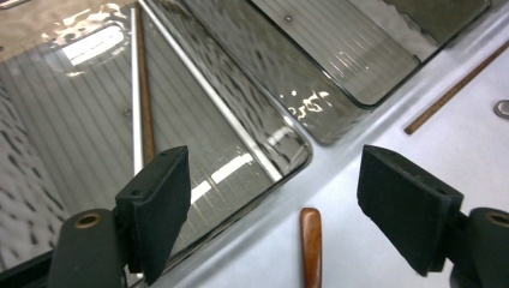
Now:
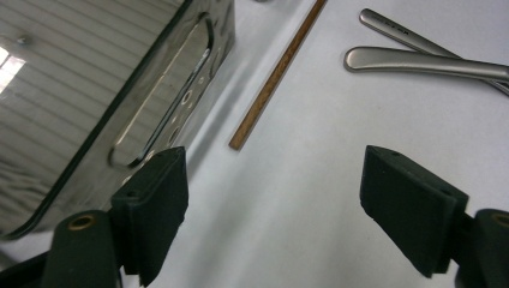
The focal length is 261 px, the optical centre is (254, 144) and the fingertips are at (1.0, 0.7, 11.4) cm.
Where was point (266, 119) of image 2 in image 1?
[432, 122]
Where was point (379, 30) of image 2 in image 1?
out of view
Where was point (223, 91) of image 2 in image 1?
[406, 95]
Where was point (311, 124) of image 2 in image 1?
[462, 138]
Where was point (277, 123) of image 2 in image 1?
[439, 128]
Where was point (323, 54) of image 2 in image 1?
[479, 97]
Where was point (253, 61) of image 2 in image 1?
[429, 84]
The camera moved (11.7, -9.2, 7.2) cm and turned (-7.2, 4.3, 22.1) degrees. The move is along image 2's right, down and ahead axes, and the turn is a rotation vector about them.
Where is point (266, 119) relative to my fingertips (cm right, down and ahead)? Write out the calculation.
In image 1: (432, 122)
Lens distortion: small
Corrected for the turn = (432, 122) rotated by (7.2, -4.3, -22.1) degrees = (384, 29)
Parallax in x = 384 − 266 = 118 px
Pixels from centre = 384 − 254 = 130 px
Depth = (focal length × move right − pixels from centre × move ahead) / parallax = (261 × 11.7 − 130 × 7.2) / 118 = (3053.7 − 936) / 118 = 2117.7 / 118 = 17.9 cm
Right of the camera = (x − centre x) × depth / focal length = (266 − 254) × 17.9 / 261 = 0.8 cm
Down from the camera = (y − centre y) × depth / focal length = (119 − 144) × 17.9 / 261 = -1.7 cm
Offset = (right, down, depth) − fingertips = (0.8, -1.7, 17.9) − (1.0, 0.7, 11.4) = (-0.2, -2.4, 6.5) cm
Between the fingers? no
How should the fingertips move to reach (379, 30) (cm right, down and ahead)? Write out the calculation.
In image 1: out of view, so can't triangulate
Estimated depth ≈ 19.4 cm
Right of the camera = (x − centre x) × depth / focal length = (379 − 254) × 19.4 / 261 = 9.3 cm
Down from the camera = (y − centre y) × depth / focal length = (30 − 144) × 19.4 / 261 = -8.5 cm
Offset = (right, down, depth) − fingertips = (9.3, -8.5, 19.4) − (1.0, 0.7, 11.4) = (8.3, -9.2, 8.0) cm
Between the fingers? no
